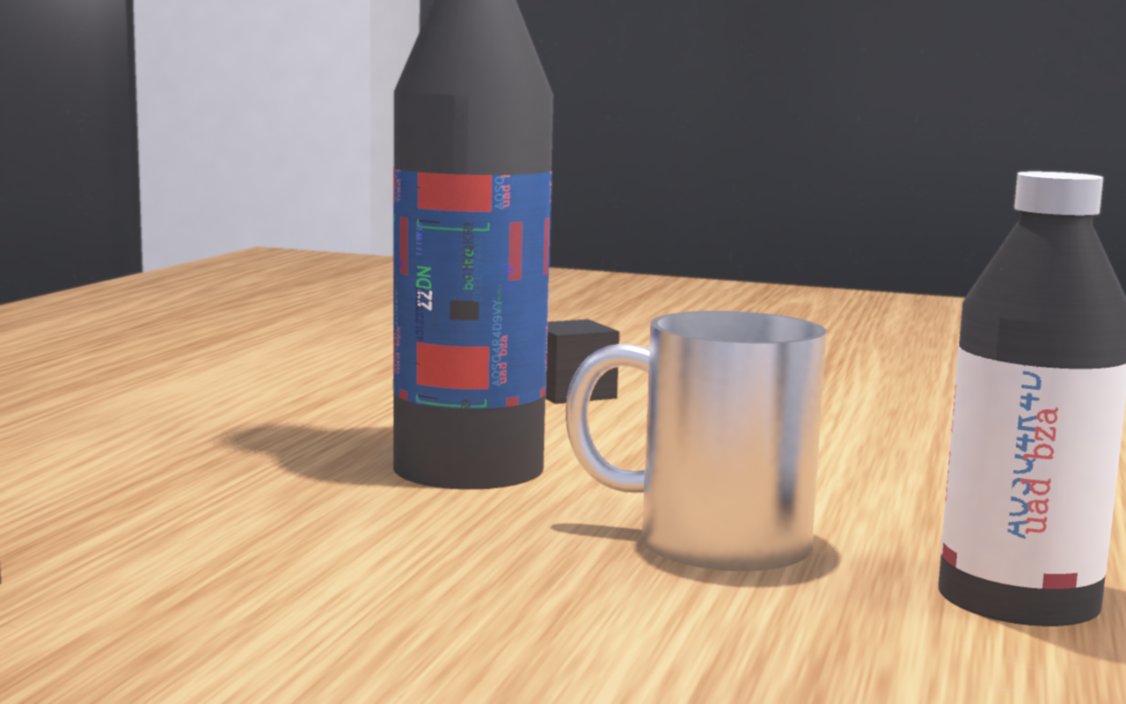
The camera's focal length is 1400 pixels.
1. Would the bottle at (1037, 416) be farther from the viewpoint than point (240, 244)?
no
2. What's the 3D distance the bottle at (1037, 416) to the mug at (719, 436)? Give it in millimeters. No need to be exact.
123 millimeters
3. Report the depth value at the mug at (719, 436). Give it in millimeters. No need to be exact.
564 millimeters
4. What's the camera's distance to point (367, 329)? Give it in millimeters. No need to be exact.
1055 millimeters
